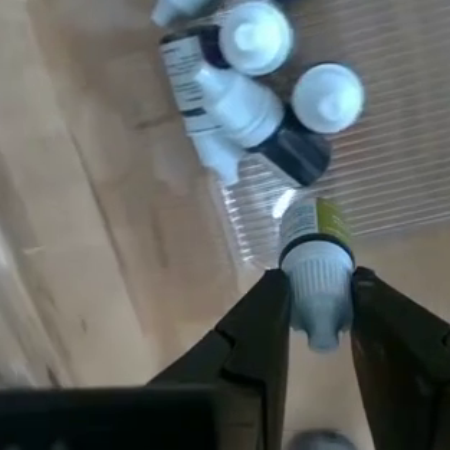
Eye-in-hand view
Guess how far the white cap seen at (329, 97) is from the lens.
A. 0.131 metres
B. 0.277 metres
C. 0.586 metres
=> A
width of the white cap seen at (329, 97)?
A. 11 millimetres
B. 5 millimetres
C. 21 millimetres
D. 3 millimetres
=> C
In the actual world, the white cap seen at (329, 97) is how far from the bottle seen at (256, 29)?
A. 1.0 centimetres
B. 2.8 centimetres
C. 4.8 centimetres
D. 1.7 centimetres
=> B
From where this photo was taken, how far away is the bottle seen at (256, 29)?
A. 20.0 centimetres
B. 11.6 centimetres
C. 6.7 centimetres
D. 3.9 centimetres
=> B
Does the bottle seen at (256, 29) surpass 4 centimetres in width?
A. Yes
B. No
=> B
